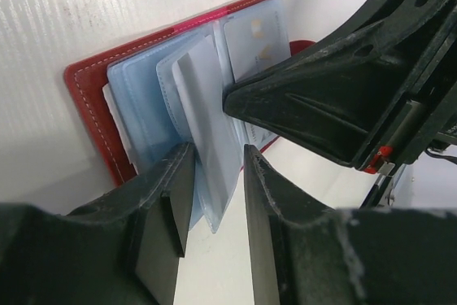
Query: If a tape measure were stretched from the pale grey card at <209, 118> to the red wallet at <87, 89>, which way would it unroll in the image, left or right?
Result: left
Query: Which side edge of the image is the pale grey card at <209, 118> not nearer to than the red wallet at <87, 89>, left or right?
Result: left
